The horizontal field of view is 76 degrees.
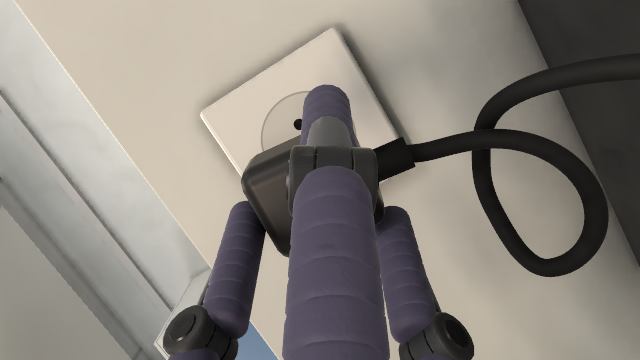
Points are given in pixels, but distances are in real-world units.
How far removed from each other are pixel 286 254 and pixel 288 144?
37 millimetres

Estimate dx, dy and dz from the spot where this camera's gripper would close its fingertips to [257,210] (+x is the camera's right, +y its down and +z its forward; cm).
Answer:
(-2.1, 0.2, 0.1)

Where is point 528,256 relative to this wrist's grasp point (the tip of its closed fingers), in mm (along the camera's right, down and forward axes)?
(69, 18, 6)

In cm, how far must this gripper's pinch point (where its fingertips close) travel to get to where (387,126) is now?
9.9

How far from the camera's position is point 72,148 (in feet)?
8.894

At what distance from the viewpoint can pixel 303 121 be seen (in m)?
0.107

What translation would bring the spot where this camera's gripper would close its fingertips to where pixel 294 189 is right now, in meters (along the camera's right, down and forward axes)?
(-0.005, -0.006, -0.059)

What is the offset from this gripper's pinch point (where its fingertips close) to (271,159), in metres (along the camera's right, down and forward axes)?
(-0.016, -0.014, -0.003)

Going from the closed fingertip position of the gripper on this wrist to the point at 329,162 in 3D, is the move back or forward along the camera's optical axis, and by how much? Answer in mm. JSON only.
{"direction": "back", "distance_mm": 58}

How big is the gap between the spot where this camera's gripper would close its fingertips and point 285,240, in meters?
0.017

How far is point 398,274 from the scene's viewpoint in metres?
0.120

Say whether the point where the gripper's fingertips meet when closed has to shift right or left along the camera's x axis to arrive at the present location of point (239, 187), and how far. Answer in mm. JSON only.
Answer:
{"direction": "left", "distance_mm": 46}

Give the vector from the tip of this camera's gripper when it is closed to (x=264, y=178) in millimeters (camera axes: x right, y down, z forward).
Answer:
(-18, -8, -4)

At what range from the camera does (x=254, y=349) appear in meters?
2.246

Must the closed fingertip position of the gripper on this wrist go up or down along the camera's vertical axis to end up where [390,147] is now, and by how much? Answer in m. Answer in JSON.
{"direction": "up", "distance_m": 0.018}

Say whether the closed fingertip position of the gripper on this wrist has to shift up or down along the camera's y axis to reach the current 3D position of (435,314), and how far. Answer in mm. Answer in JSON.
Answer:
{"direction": "down", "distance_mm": 29}

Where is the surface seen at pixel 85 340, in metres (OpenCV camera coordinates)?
(-0.239, 0.164, 0.415)

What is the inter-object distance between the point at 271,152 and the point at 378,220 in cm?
4.2

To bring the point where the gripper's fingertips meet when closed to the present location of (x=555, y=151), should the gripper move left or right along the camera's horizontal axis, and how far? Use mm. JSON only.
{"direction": "right", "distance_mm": 67}

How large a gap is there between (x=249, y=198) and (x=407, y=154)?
5.2cm
